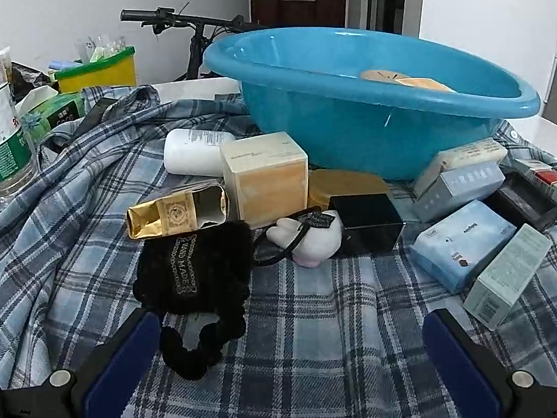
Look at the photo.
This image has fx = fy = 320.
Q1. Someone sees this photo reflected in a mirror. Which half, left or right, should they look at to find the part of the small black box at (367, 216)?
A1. Left.

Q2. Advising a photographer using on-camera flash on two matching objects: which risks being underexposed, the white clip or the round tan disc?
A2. The round tan disc.

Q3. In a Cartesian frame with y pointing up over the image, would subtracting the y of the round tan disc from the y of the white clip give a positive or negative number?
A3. Negative.

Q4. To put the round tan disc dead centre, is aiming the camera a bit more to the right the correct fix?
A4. Yes.

